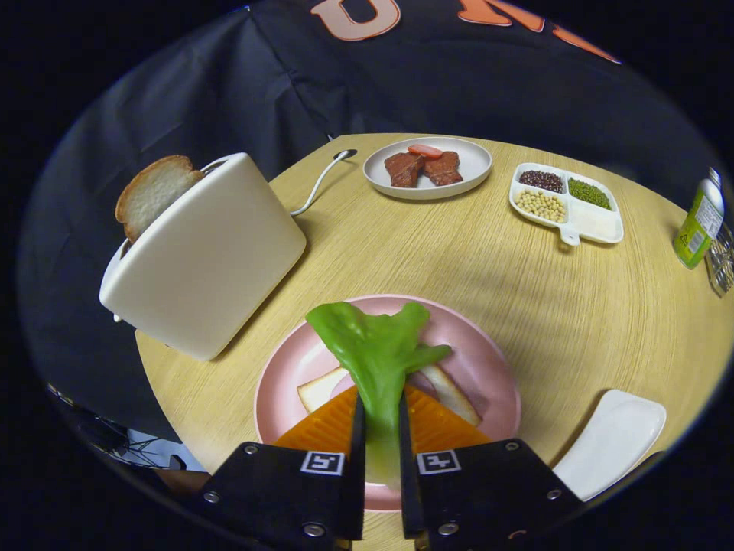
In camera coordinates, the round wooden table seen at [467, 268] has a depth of 0.241 metres.
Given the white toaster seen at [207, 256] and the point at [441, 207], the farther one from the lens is the point at [441, 207].
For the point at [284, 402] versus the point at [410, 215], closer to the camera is the point at [284, 402].
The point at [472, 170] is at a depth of 0.336 metres.
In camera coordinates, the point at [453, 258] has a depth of 0.255 metres.
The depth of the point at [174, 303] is 0.185 metres.
